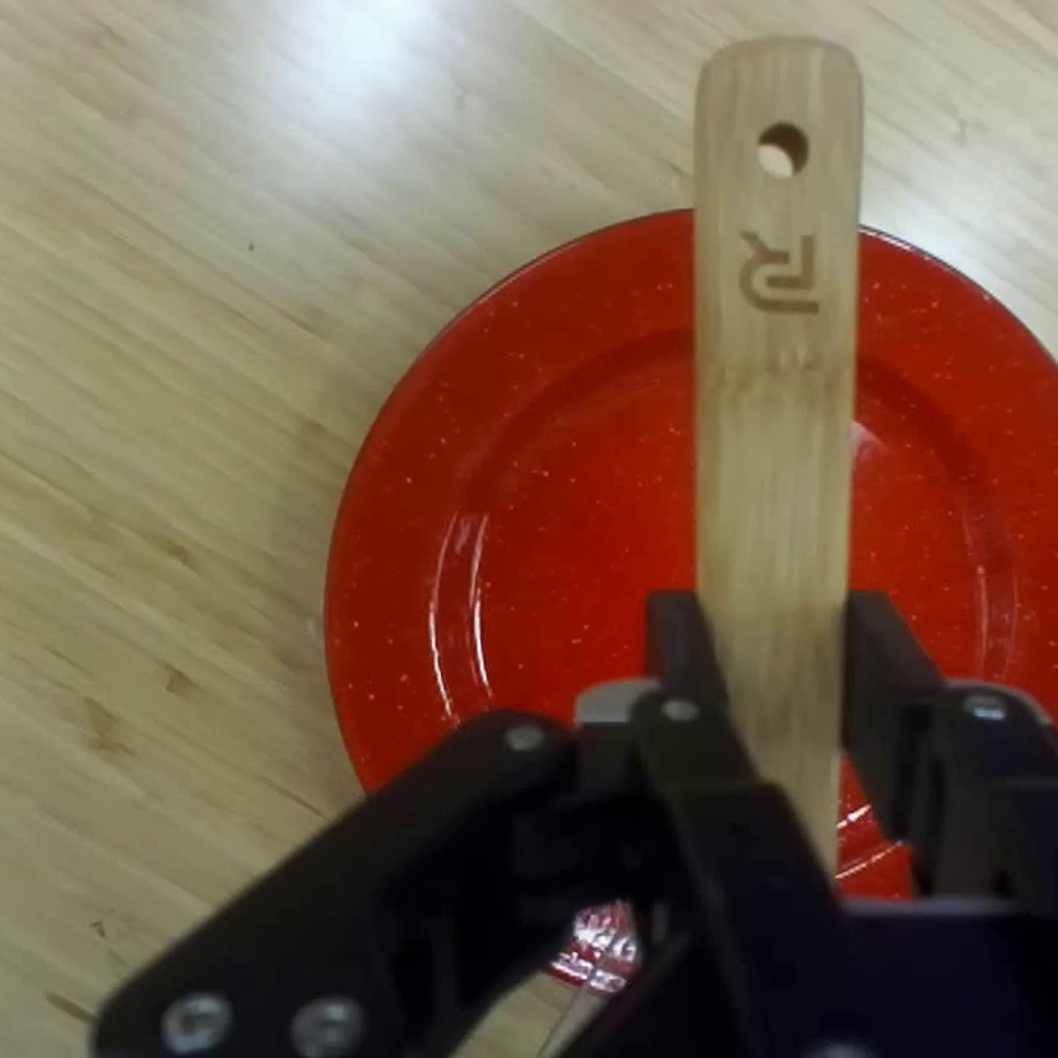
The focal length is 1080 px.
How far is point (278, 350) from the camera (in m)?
0.353
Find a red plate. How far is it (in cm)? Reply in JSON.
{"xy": [515, 523], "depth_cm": 35.5}
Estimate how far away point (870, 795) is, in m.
0.152
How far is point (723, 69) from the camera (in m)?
0.151
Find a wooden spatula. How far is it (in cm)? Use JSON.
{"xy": [782, 93], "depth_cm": 15.0}
